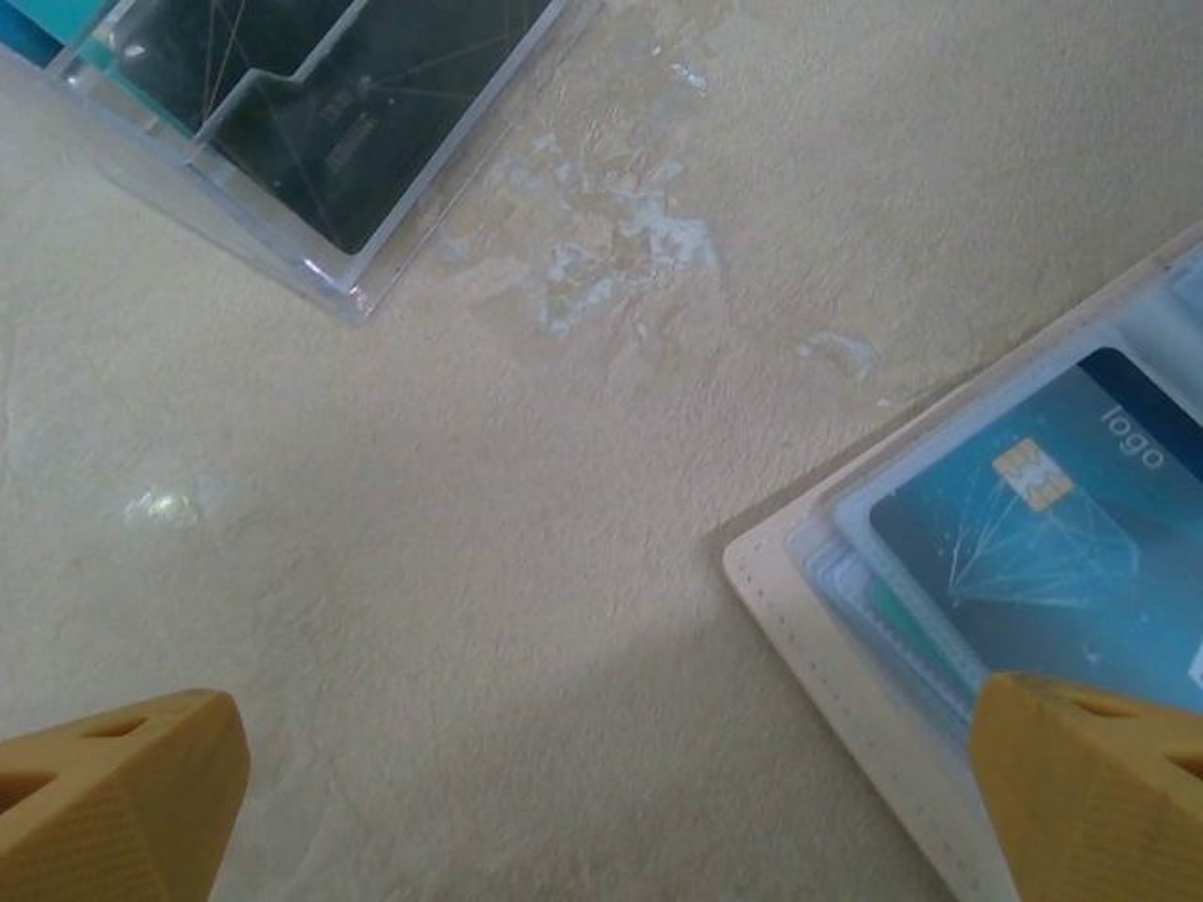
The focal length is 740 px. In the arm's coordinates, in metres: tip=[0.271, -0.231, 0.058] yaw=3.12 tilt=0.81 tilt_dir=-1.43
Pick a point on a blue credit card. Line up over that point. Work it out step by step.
Blue credit card: pixel (1049, 534)
Spot straight below the gripper: (637, 711)
Gap right in the picture ~ 0.070 m
Gap up in the picture ~ 0.028 m
Picture right, in the arm's axes = (cos(yaw), sin(yaw)) = (cos(3.12), sin(3.12)) = (-1.000, 0.022)
Picture up, in the arm's axes = (-sin(yaw), cos(yaw)) = (-0.022, -1.000)
Move = gap right * picture right + gap up * picture up = 0.070 * (-1.000, 0.022) + 0.028 * (-0.022, -1.000) = (-0.071, -0.026) m
Target = tip + move = (0.271, -0.231) + (-0.071, -0.026) = (0.200, -0.257) m
Length of the move = sqrt((-0.071)**2 + (-0.026)**2) = 0.076 m
Lined up to begin with (within 0.02 m)? 0.076 >= 0.02, so no
